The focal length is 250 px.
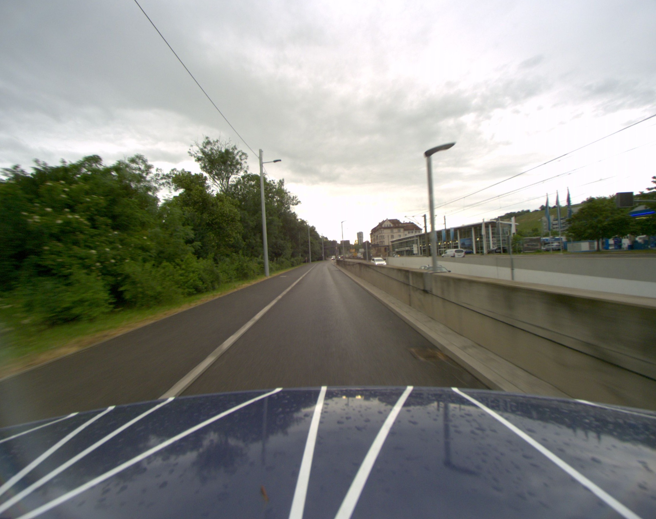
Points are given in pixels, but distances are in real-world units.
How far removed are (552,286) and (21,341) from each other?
19711mm

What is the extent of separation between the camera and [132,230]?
12.6m

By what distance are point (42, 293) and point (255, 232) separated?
32.3m

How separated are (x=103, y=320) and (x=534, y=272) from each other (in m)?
19.4

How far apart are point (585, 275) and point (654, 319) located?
8.95ft

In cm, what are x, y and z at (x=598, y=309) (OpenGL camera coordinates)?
(1157, -211, -1103)

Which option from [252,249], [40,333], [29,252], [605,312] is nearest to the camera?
[40,333]

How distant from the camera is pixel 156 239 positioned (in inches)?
524

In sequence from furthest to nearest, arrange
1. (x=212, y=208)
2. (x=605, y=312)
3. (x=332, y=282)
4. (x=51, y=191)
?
(x=212, y=208) → (x=332, y=282) → (x=605, y=312) → (x=51, y=191)

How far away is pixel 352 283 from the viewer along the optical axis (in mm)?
15431

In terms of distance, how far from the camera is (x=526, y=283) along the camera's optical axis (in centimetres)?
1486

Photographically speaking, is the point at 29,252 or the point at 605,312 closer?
the point at 29,252

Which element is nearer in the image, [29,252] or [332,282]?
[29,252]

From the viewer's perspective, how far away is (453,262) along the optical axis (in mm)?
23266

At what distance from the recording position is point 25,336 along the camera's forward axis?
5434mm

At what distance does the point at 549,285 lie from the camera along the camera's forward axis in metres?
13.4

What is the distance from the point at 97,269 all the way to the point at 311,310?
7882 mm

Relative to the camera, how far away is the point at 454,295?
174 inches

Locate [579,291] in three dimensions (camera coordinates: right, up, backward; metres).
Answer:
(11.51, -1.45, -11.82)

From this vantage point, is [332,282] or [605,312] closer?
[605,312]

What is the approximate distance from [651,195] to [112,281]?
48.8m

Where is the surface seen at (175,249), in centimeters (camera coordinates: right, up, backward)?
(-780, 53, -1288)

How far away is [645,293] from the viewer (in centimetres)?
937
